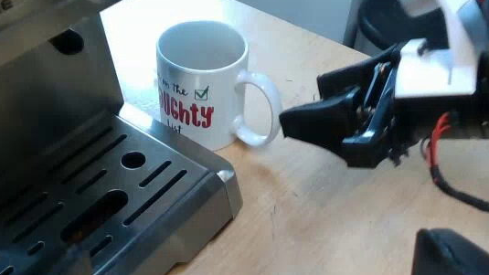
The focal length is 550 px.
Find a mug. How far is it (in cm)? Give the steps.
Position in the image: (201, 87)
Edges: (215, 21), (222, 147)
Span in pixels = sqrt((222 - 215)^2 + (147 - 21)^2) = 126 px
Actual span: about 11.6 cm
Distance = focal length * actual span / span in pixels = 550 * 11.6 / 126 = 50.6 cm
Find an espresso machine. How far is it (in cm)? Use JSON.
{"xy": [19, 103], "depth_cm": 38.5}
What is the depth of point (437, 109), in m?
0.364
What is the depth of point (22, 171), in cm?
41.1
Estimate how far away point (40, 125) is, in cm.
41.0
